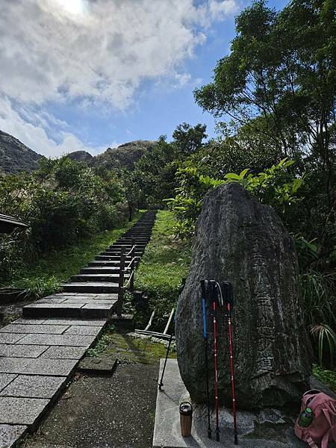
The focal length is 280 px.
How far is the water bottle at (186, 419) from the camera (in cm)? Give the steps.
Edge pixels: (185, 401), (185, 438)
Physical span ≈ 28.7 cm
Span in the image = 438 - 401 = 37 px
Distance from the camera = focal length * physical span / span in the image = 280 * 28.7 / 37 = 217.2 cm
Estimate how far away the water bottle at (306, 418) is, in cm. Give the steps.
Edge pixels: (309, 407), (302, 427)
Physical span ≈ 16.2 cm
Span in the image = sqrt((309 - 302)^2 + (427 - 407)^2) = 21 px
Distance from the camera = focal length * physical span / span in the image = 280 * 16.2 / 21 = 216.0 cm
